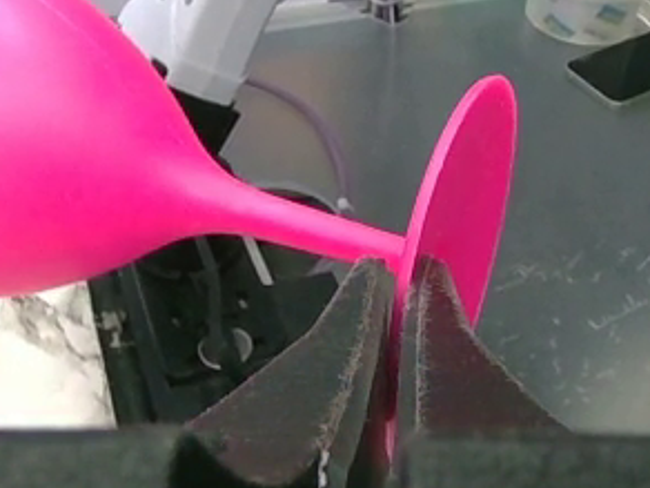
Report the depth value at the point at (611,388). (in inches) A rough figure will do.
approximately 20 in
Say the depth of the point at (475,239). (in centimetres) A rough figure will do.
approximately 19 cm
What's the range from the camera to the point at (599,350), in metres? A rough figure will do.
approximately 0.53 m
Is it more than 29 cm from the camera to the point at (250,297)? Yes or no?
yes
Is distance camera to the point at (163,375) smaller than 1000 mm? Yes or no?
yes
